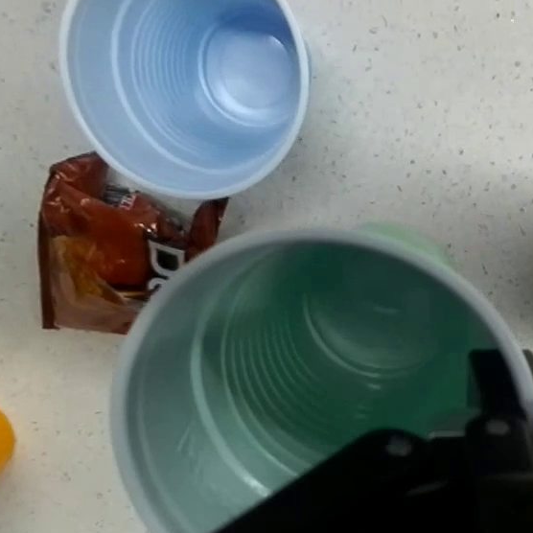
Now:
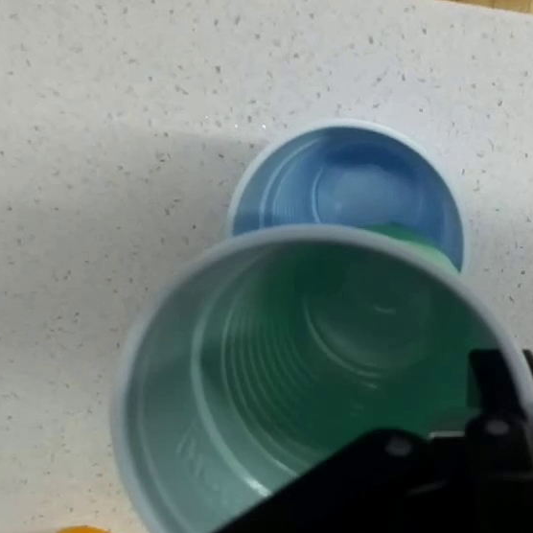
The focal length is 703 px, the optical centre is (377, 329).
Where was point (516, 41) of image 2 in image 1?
out of view
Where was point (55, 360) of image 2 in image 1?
out of view
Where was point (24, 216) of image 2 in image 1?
out of view
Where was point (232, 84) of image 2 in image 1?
out of view
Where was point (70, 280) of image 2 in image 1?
out of view
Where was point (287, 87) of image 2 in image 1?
out of view
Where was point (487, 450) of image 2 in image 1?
on the gripper
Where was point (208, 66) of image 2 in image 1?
out of view
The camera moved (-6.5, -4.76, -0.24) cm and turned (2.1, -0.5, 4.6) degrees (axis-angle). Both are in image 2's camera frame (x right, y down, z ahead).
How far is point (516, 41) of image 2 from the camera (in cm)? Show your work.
In image 1: out of view, so can't triangulate
Depth by eye: about 35.2 cm
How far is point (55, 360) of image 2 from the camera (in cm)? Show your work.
In image 1: out of view, so can't triangulate
Depth by eye: about 41.5 cm
